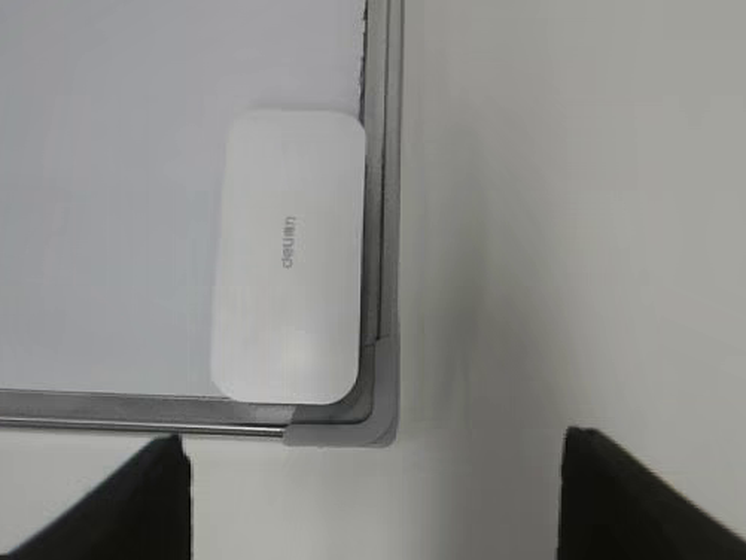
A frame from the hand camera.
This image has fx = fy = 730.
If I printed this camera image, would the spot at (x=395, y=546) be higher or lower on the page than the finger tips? The spot at (x=395, y=546) is lower in the camera image.
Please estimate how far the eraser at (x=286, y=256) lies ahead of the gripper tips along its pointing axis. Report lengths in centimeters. Close to 19 centimeters.
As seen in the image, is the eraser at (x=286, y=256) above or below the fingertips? In the image, the eraser at (x=286, y=256) is above the fingertips.
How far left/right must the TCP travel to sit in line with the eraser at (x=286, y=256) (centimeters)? Estimate: 3 centimeters to the left.
